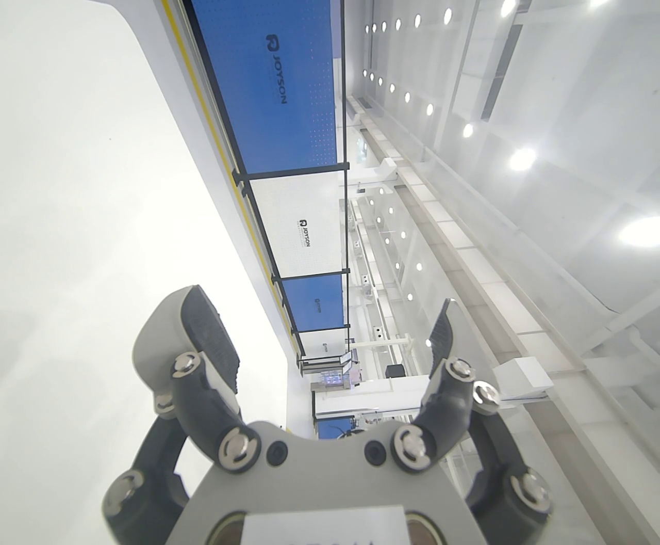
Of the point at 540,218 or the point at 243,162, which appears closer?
the point at 243,162

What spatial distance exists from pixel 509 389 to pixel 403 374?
1817 millimetres

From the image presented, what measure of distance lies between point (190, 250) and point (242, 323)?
0.229m

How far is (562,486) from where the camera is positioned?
2.661 meters

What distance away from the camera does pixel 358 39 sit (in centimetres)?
606.1

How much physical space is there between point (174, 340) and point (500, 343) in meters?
4.743

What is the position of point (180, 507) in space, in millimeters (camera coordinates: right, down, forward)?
(-43, 64, 66)

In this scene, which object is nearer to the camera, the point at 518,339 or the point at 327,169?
the point at 327,169

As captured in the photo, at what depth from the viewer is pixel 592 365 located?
269.4 centimetres

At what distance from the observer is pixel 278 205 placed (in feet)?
7.643

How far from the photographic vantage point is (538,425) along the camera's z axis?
126.91 inches

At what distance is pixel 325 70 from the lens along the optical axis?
5.543ft

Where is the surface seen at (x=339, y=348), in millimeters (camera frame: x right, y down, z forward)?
(209, 1083, 4117)

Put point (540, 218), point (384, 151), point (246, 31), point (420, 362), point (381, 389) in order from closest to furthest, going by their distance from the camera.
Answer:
1. point (246, 31)
2. point (540, 218)
3. point (381, 389)
4. point (420, 362)
5. point (384, 151)

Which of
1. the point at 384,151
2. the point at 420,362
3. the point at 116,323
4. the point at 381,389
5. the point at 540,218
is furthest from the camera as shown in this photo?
the point at 384,151

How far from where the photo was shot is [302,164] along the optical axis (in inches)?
83.24

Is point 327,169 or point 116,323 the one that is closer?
point 116,323

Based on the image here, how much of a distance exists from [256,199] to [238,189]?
182mm

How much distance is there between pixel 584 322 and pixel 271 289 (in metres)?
3.817

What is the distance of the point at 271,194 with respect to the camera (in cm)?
224.8

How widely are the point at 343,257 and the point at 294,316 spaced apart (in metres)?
1.233

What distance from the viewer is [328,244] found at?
2667 mm

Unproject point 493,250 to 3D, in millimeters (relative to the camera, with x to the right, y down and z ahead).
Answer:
(2787, -643, 3877)
